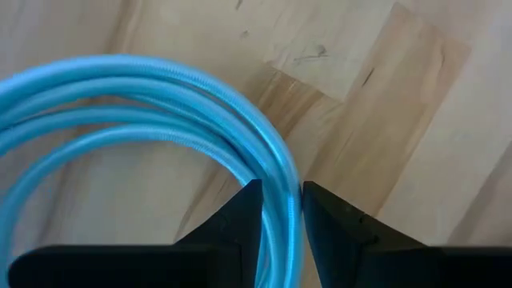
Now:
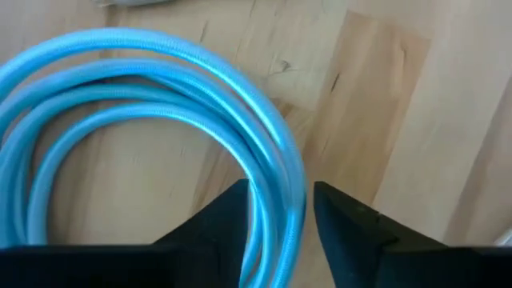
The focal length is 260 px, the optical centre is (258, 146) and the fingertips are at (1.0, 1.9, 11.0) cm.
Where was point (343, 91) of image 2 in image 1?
[374, 87]
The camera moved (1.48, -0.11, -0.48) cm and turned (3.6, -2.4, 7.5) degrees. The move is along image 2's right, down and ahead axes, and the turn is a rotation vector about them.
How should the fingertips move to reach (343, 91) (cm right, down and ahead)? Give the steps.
In image 1: (374, 87)
Lens distortion: small
Corrected for the turn = (374, 87) rotated by (-3.6, 2.4, -7.5) degrees = (378, 88)
Parallax in x = 378 - 343 = 35 px
Pixels from centre = 378 - 258 = 120 px
Depth = (focal length × move right - pixels from centre × move ahead) / parallax = (260 × 1.48 - 120 × (-0.48)) / 35 = (384.8 - (-57.6)) / 35 = 442.4 / 35 = 12.6 cm
Right of the camera = (x - centre x) × depth / focal length = (343 - 258) × 12.6 / 260 = 4.1 cm
Down from the camera = (y - centre y) × depth / focal length = (91 - 146) × 12.6 / 260 = -2.7 cm
Offset = (right, down, depth) - fingertips = (4.1, -2.7, 12.6) - (1.0, 1.9, 11.0) = (3.1, -4.6, 1.6) cm
Would the fingertips close on that exact spot? no
